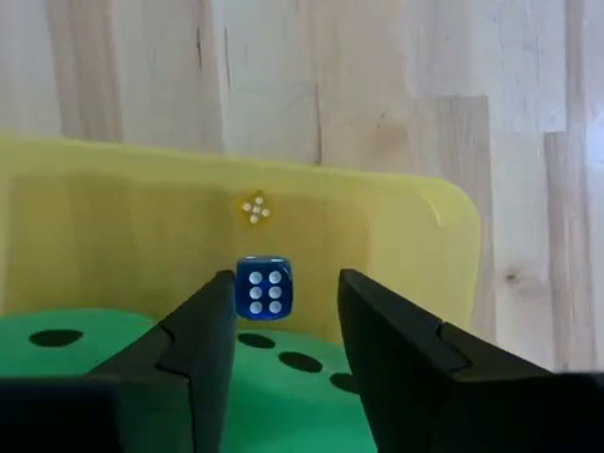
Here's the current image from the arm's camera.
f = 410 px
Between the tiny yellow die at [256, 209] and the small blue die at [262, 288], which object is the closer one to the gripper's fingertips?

small blue die

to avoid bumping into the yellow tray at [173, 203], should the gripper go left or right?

right

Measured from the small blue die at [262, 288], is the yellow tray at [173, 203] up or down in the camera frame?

up

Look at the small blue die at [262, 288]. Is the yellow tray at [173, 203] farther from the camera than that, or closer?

farther

